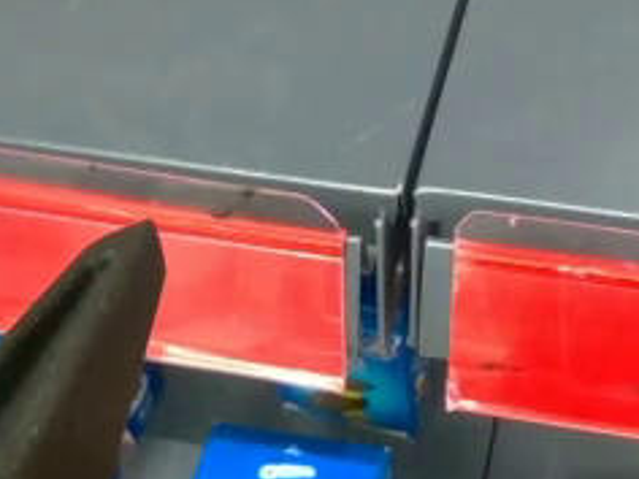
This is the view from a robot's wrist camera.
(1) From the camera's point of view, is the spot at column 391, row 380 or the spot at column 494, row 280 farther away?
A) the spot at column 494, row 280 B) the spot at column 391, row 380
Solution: B)
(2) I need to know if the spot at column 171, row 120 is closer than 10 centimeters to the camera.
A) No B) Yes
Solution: A)
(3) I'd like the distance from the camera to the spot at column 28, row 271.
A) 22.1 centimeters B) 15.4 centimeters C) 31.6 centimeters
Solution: A)
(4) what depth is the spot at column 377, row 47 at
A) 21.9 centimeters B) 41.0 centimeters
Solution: A)
